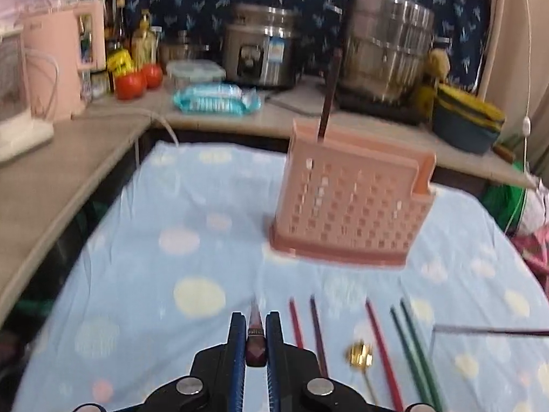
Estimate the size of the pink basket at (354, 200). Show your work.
True size ≈ 15.9 cm
Edges: (341, 262), (369, 136)
Apparent size = √((369 − 341)² + (262 − 136)²) = 129 px
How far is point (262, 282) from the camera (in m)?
0.36
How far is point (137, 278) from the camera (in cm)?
33.9
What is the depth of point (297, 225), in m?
0.38
